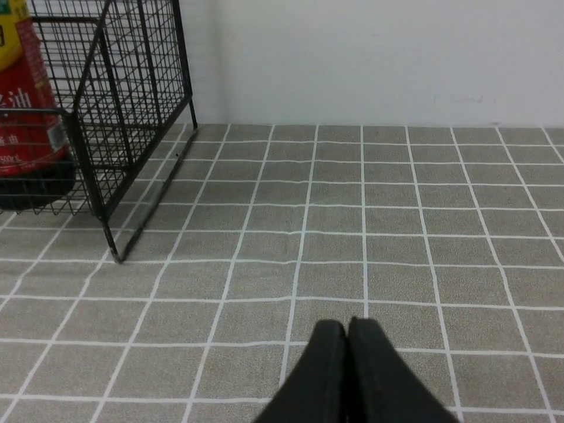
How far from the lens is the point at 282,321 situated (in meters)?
0.336

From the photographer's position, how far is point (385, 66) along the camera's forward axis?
53.8 cm

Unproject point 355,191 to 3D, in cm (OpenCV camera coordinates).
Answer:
(6.4, -1.7, 46.1)

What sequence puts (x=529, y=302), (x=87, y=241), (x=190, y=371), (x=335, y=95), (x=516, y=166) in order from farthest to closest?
(x=335, y=95) > (x=516, y=166) > (x=87, y=241) > (x=529, y=302) > (x=190, y=371)

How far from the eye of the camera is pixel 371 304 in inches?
13.68

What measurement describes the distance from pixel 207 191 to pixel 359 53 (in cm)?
21.1

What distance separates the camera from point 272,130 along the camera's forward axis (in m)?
0.566

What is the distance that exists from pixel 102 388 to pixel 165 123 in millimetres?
248

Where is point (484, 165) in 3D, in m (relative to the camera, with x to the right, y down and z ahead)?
(0.191, -0.044, 0.493)

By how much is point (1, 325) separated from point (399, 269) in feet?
0.852

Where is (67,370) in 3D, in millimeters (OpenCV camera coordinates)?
(-121, 90, 311)

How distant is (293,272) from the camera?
37.4 centimetres

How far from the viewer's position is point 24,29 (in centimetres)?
32.3

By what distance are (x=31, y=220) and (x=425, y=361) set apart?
31.9cm

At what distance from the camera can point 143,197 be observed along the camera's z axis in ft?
1.510

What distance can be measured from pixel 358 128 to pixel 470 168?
5.19 inches

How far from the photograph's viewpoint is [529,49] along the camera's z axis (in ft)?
1.680

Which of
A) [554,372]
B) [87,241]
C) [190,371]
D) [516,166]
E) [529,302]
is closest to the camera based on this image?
[554,372]

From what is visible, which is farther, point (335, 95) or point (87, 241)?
point (335, 95)

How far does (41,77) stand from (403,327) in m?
0.272

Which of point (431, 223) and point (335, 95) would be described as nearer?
point (431, 223)

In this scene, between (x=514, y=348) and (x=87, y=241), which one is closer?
(x=514, y=348)

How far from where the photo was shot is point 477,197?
0.448 metres
